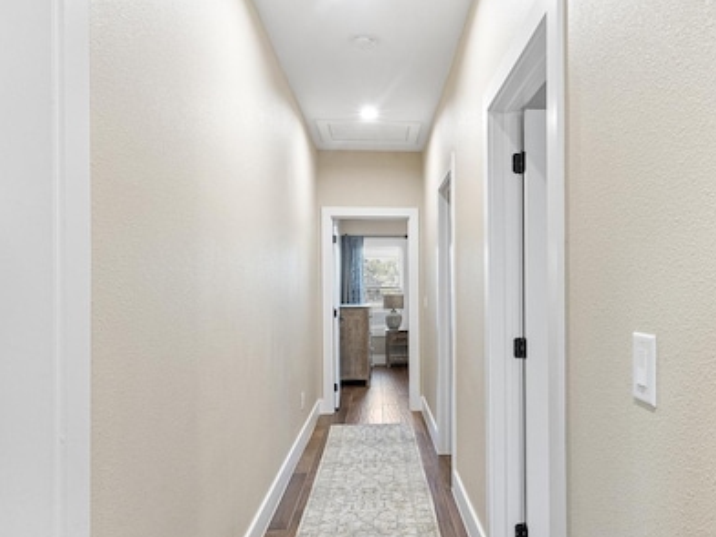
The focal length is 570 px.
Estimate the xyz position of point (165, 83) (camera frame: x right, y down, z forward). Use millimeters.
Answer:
(-543, -534, 1763)

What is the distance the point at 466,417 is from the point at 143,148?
2.11m

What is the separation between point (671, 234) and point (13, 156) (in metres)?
1.19

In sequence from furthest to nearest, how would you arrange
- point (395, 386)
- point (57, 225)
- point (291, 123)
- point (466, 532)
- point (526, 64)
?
point (395, 386), point (291, 123), point (466, 532), point (526, 64), point (57, 225)

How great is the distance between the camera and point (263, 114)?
320 centimetres

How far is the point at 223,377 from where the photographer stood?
7.62 ft

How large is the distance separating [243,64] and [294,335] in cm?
203

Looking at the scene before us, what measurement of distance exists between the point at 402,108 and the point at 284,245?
155cm

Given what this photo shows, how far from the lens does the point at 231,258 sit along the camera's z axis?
8.06 feet

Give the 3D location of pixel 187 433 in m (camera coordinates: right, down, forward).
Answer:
(-0.53, 0.52, 1.89)

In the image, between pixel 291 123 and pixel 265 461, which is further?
pixel 291 123

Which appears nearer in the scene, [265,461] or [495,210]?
[495,210]

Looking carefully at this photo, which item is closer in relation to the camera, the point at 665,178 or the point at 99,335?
the point at 665,178

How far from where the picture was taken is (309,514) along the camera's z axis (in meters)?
3.20

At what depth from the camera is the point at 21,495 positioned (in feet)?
3.81

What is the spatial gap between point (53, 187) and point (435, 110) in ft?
12.1

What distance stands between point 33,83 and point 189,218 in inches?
31.4

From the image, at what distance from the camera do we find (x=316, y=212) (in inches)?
225

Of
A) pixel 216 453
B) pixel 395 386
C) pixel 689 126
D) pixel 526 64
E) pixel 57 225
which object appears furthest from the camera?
pixel 395 386

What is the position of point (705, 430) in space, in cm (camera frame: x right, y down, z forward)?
(51, 24, 78)

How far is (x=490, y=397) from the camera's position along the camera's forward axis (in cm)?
230

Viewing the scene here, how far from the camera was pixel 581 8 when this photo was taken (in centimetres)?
128

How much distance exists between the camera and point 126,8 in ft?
4.94
